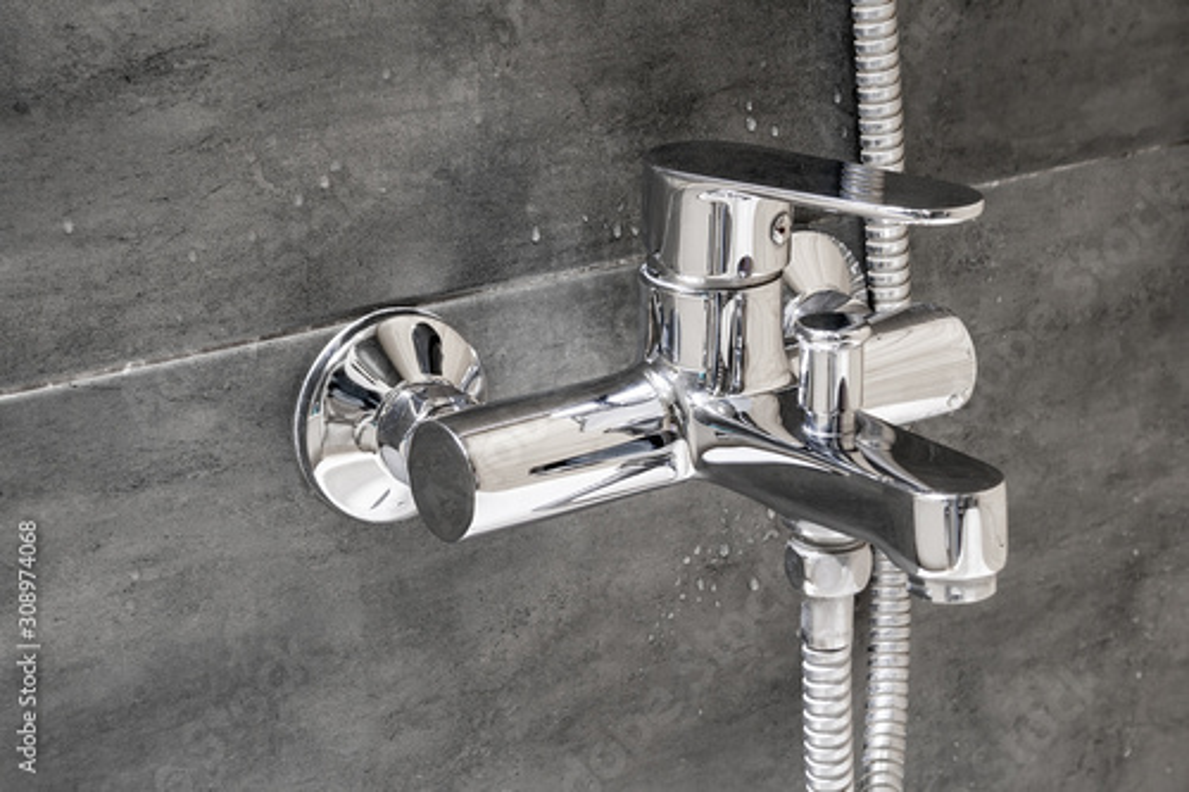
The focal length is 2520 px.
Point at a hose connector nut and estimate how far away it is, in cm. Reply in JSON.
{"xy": [828, 569], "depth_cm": 75.2}
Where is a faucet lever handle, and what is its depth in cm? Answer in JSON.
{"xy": [809, 181], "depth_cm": 68.1}
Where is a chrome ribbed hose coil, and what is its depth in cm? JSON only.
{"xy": [888, 679], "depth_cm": 84.5}
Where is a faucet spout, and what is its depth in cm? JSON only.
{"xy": [866, 488], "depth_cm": 67.2}
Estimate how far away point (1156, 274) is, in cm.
95.2
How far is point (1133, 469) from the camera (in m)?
0.981
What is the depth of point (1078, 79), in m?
0.896
